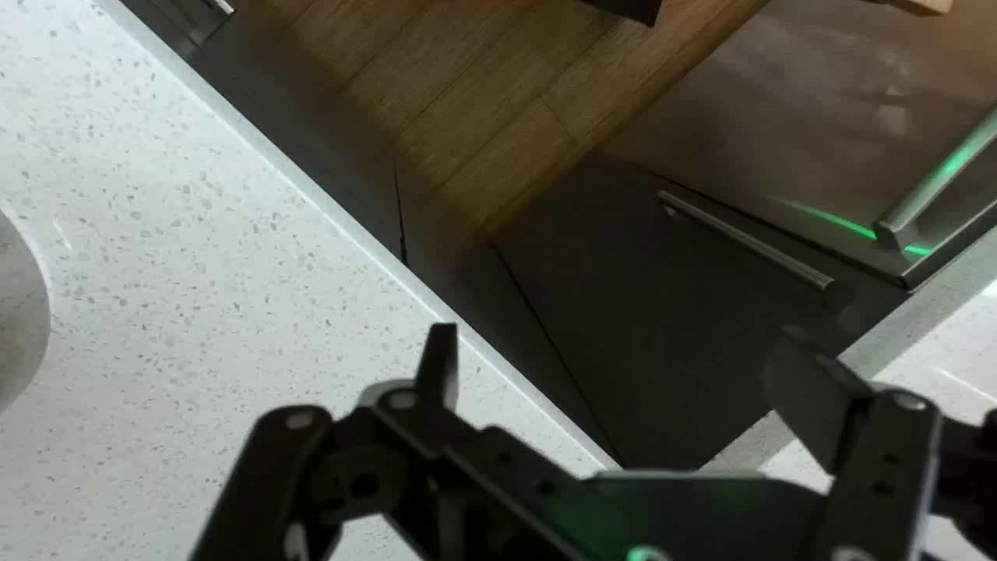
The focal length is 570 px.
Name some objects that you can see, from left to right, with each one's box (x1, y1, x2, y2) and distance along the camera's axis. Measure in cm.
1. white sink: [0, 213, 50, 412]; 27.8 cm
2. dark grey kitchen cabinet: [497, 156, 906, 469]; 69.2 cm

